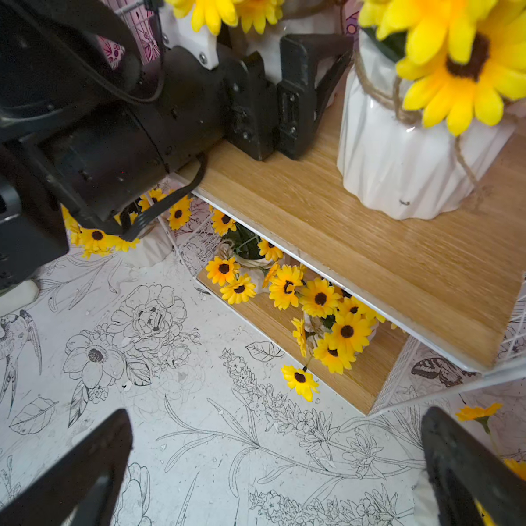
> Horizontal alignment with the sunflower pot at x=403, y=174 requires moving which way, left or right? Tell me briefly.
Relative to my fingers, the sunflower pot at x=403, y=174 is on my right.
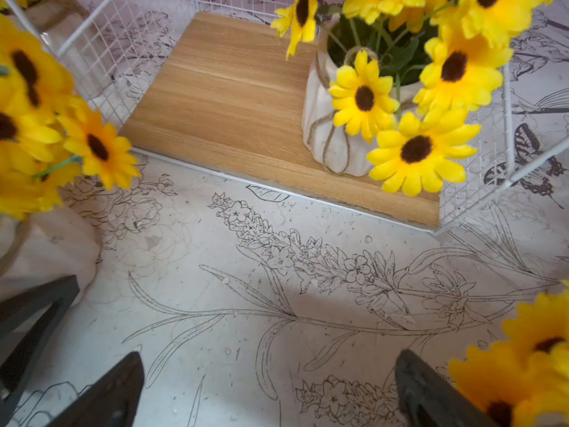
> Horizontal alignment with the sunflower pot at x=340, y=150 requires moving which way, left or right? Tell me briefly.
Relative to my fingers, the sunflower pot at x=340, y=150 is on my right.
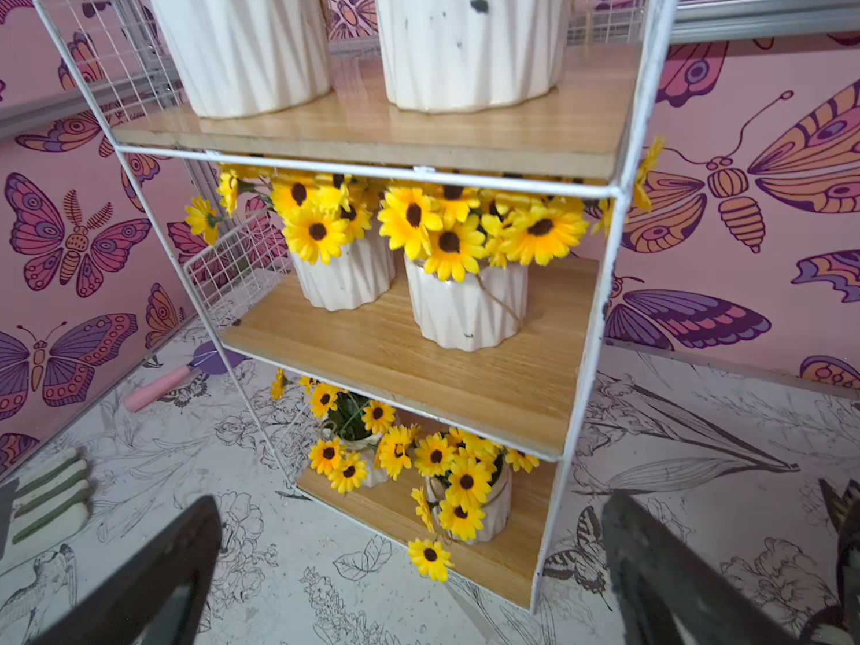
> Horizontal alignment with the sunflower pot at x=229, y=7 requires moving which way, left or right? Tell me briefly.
Relative to my fingers, the sunflower pot at x=229, y=7 is on my left.
